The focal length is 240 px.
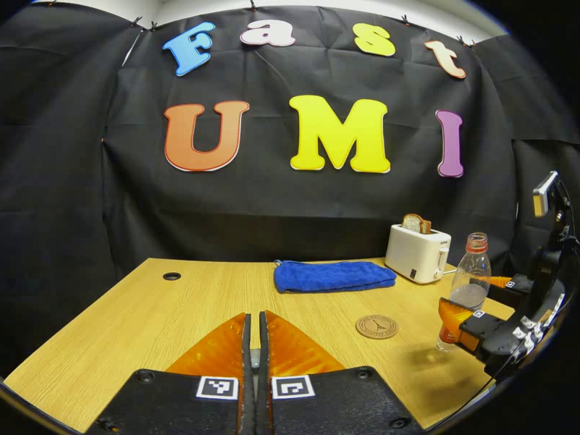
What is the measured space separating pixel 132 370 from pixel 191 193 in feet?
1.973

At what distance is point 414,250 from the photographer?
585 millimetres

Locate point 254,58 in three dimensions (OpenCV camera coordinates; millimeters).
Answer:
(-108, -701, 688)

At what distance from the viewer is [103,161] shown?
0.609 meters

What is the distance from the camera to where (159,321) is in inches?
13.72

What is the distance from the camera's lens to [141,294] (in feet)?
1.414

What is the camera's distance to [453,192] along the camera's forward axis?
0.728 m

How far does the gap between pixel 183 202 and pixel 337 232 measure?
511 mm

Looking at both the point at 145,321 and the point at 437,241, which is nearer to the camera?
the point at 145,321

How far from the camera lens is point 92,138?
21.41 inches

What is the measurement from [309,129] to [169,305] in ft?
2.280

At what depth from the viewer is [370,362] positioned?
11.24 inches

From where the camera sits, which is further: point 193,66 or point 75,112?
point 193,66

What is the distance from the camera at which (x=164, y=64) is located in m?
0.649

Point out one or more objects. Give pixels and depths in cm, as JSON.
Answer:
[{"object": "white toaster", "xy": [416, 252], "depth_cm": 57.6}, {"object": "folded blue cloth", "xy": [331, 276], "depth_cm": 58.4}, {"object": "wooden table", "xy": [143, 315], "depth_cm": 35.1}, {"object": "round brown coaster", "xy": [376, 326], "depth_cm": 38.8}]

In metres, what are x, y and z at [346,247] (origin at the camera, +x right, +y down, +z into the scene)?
(0.191, 0.114, 0.755)

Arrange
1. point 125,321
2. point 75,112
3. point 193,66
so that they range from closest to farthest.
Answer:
point 125,321
point 75,112
point 193,66

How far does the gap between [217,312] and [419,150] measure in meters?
0.842
